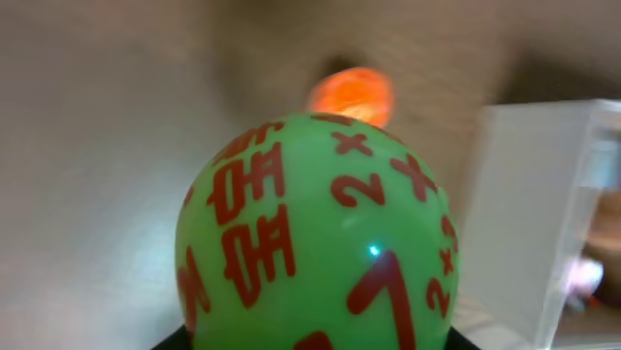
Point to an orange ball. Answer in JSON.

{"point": [351, 92]}

